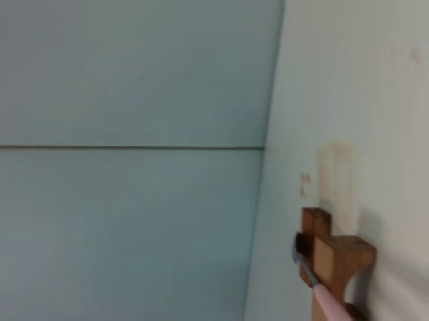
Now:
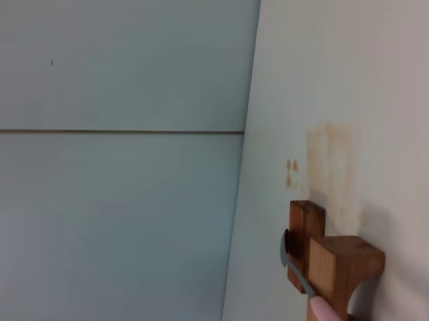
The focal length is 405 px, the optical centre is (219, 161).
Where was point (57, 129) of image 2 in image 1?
[98, 142]
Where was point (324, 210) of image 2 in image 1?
[330, 215]
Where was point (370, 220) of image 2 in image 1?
[366, 222]
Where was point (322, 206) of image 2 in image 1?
[329, 212]
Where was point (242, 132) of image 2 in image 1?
[262, 148]
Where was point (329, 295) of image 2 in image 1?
[329, 282]
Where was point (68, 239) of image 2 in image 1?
[103, 242]
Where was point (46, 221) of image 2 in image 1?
[85, 225]
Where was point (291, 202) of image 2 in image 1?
[303, 208]
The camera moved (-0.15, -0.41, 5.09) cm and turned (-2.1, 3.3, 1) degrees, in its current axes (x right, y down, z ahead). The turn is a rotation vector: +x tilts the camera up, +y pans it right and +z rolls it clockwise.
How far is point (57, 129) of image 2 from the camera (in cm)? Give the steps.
Match in image 1: (98, 142)
Lens distortion: small
Without the rotation = (98, 142) rotated by (2.1, -3.3, -1) degrees = (71, 129)
Disparity in x = 71 - 57 = 14 px
Pixels from centre = 71 - 219 = -148 px
Depth = (focal length · move right - pixels from centre · move ahead) / disparity = (405 · (-0.15) - (-148) · 5.09) / 14 = (-60.75 - (-753.32)) / 14 = 692.57 / 14 = 49.5 cm
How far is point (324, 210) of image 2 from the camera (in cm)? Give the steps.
Match in image 1: (330, 215)
Lens distortion: small
Without the rotation = (330, 215) rotated by (2.1, -3.3, -1) degrees = (306, 198)
Disparity in x = 306 - 324 = -18 px
Pixels from centre = 306 - 219 = 87 px
Depth = (focal length · move right - pixels from centre · move ahead) / disparity = (405 · (-0.15) - 87 · 5.09) / (-18) = (-60.75 - 442.83) / (-18) = -503.58 / (-18) = 28.0 cm
